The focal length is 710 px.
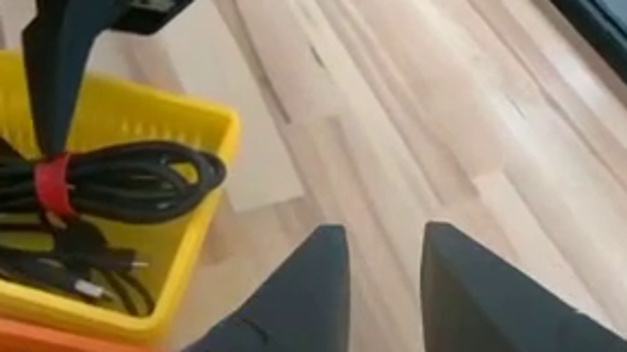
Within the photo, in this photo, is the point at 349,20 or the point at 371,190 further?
the point at 349,20

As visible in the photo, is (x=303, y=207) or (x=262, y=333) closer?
(x=262, y=333)

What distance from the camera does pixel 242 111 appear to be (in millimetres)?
420

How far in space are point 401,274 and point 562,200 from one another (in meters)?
0.116

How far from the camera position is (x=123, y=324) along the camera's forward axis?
0.817ft

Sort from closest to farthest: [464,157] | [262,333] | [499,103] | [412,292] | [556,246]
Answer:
[262,333], [412,292], [556,246], [464,157], [499,103]

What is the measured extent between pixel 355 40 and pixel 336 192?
0.427 ft

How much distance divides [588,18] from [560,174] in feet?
0.495

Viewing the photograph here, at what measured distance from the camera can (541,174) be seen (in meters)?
0.421

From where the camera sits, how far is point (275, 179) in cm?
39.2

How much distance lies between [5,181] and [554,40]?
37.8cm

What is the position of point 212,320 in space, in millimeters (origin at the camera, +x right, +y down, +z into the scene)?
(-47, 67, 336)

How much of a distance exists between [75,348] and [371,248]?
0.563 ft

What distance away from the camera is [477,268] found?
87 millimetres

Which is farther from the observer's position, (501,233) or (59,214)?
(501,233)

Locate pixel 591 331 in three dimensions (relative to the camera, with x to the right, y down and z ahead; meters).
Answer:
(0.028, 0.016, 0.072)

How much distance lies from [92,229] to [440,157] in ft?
0.673

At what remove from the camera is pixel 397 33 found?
0.484m

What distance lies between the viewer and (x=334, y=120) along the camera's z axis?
42.5cm

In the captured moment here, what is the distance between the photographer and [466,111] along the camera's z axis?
446 millimetres

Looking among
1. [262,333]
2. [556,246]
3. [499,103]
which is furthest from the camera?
[499,103]

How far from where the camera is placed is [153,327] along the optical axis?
25.1 centimetres

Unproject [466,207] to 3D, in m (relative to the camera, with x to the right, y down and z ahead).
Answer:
(0.087, 0.017, 0.399)
